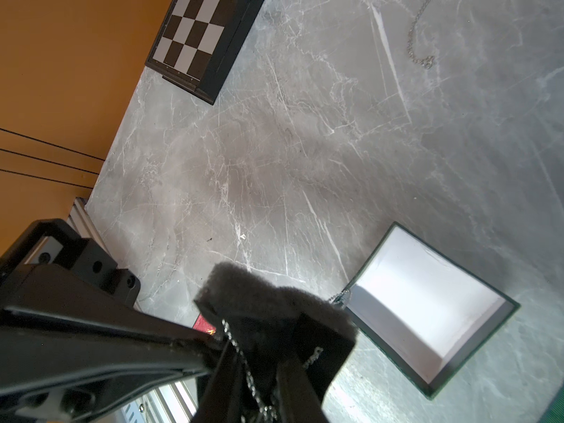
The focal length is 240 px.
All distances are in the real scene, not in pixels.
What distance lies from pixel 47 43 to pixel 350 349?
0.61 m

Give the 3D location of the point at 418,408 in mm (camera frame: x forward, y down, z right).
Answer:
(199, 143, 105)

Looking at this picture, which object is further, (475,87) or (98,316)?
(475,87)

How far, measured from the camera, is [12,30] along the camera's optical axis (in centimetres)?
33.4

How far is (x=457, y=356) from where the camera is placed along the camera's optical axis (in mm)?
189

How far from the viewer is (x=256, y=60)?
319 mm

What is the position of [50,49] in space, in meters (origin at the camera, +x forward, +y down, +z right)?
(0.376, -0.269, -0.412)

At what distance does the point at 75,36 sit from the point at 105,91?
0.313 feet

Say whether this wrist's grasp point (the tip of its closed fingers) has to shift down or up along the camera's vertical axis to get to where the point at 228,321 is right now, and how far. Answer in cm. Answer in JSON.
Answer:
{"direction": "up", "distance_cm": 1.7}

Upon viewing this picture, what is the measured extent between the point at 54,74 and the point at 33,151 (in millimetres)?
146

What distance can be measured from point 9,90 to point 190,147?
0.34 meters

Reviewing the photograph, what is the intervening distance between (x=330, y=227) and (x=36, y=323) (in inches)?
8.57

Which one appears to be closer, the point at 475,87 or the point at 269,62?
the point at 475,87

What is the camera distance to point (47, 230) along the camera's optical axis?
0.11 meters

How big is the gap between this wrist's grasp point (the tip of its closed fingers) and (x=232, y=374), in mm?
28

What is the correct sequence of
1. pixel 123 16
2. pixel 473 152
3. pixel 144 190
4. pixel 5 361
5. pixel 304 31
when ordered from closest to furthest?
pixel 5 361 < pixel 473 152 < pixel 304 31 < pixel 144 190 < pixel 123 16

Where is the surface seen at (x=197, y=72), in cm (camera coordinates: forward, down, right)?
(31.4, -17.9, -11.8)

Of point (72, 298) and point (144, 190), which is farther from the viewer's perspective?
point (144, 190)

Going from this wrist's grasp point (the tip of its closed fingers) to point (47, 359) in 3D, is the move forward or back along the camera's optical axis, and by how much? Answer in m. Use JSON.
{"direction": "back", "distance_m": 0.022}

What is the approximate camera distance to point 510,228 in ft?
0.62

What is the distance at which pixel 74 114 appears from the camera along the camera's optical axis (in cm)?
44.3

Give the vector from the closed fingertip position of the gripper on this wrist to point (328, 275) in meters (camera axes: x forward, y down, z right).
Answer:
(0.145, 0.010, 0.053)

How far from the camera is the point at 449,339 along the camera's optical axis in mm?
196

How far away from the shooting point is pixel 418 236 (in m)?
0.21

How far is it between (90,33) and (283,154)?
1.504ft

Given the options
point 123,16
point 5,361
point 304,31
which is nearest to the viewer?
point 5,361

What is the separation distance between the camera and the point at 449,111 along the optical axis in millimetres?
215
